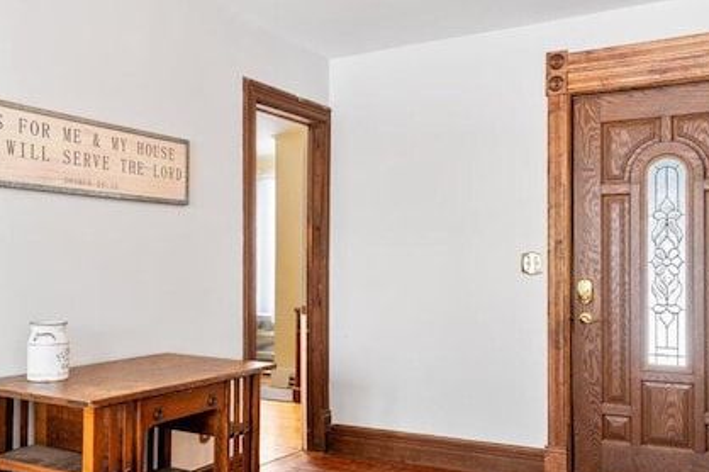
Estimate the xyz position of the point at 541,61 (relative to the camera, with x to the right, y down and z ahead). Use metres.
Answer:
(1.03, -0.95, 3.91)

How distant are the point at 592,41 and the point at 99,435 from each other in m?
3.13

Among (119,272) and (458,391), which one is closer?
(119,272)

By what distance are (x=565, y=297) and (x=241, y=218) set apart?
1783 mm

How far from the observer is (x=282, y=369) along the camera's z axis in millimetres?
6477

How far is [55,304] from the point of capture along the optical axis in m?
2.74

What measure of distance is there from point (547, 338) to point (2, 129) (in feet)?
9.13

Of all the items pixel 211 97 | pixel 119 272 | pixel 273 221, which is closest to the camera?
pixel 119 272

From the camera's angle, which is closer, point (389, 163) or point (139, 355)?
point (139, 355)

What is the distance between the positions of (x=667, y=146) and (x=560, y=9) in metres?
0.90

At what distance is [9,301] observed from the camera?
256 cm

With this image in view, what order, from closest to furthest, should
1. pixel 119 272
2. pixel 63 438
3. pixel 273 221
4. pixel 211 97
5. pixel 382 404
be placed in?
1. pixel 63 438
2. pixel 119 272
3. pixel 211 97
4. pixel 382 404
5. pixel 273 221

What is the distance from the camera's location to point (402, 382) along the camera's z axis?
13.9ft

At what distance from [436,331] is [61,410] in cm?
227

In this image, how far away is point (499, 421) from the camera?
3898mm

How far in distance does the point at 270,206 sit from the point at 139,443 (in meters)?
5.37

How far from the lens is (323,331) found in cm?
447

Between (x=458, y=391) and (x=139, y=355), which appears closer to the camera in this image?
(x=139, y=355)

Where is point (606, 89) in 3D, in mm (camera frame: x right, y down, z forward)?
(1323, -766, 3729)

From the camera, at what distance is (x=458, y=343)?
4041mm

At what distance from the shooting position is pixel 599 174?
3767 millimetres

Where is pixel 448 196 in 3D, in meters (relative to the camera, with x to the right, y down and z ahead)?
(0.55, -0.23, 4.12)

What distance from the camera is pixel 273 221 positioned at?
7.13 meters
